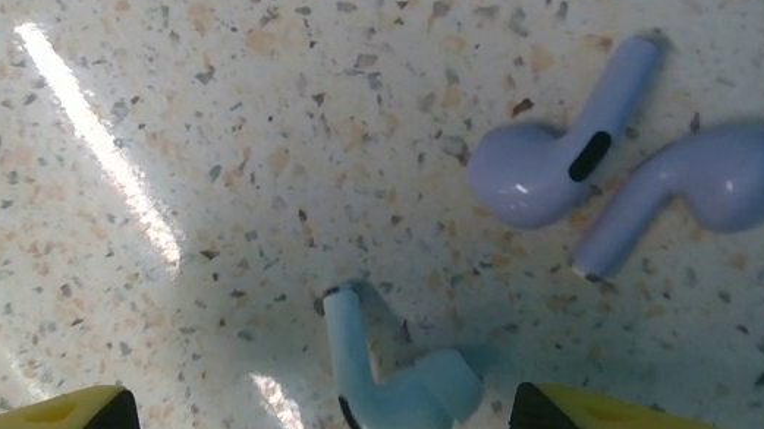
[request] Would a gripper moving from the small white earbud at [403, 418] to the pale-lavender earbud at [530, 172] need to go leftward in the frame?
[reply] no
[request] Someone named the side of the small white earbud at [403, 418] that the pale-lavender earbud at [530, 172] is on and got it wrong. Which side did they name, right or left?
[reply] left
